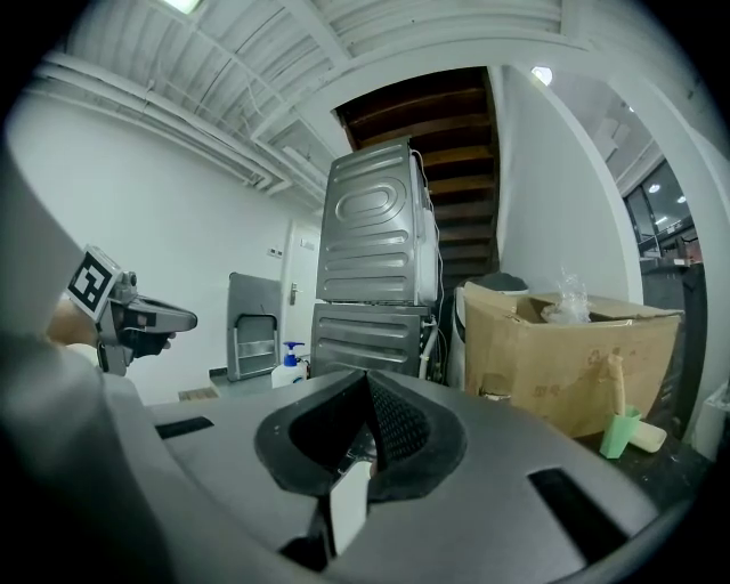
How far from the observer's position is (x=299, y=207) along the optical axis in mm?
2463

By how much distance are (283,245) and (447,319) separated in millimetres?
2214

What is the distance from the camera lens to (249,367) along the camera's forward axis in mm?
1525

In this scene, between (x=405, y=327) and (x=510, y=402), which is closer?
(x=510, y=402)

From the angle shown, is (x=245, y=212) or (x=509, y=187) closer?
(x=509, y=187)

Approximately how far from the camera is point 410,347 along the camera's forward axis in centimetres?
59.9

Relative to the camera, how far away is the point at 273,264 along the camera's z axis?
210.7cm

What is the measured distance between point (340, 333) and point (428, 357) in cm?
37.1

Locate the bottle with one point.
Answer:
(290, 363)

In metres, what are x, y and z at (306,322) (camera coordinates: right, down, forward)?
(-0.940, 0.549, 2.577)

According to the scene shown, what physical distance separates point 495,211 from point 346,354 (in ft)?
5.873

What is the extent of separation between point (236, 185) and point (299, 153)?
0.884 m

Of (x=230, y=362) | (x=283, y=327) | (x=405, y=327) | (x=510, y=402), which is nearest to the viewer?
(x=510, y=402)

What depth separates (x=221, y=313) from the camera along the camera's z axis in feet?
4.973

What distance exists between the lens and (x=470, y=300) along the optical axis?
0.614 metres

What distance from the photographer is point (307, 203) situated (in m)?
2.554

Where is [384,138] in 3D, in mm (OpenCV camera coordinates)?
(159, -1311, 1254)

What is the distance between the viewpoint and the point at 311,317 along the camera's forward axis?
2678 mm
